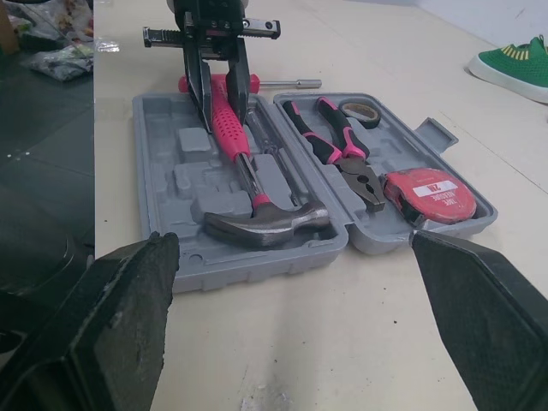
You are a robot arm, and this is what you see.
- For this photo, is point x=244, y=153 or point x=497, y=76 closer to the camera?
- Checking point x=244, y=153 against point x=497, y=76, the one with less depth is point x=244, y=153.
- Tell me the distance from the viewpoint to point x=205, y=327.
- Point x=205, y=327 is at a depth of 17.0 centimeters.
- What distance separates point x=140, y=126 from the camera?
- The estimated depth of point x=140, y=126 from the camera is 25.1 centimeters.
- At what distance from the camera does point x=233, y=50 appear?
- The camera is separated from point x=233, y=50 by 27.4 centimeters.
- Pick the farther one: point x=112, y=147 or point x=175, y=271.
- In terms of distance to the camera, between point x=112, y=147 and point x=175, y=271 the larger belongs to point x=112, y=147.
